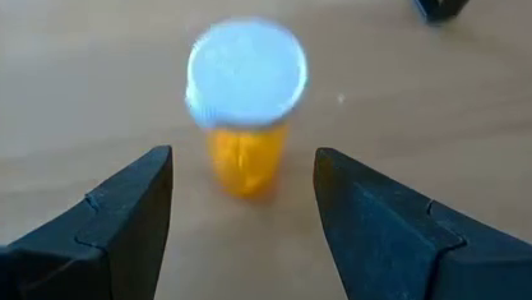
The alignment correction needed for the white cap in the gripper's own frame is 0.1 inches left and 1.2 inches up.
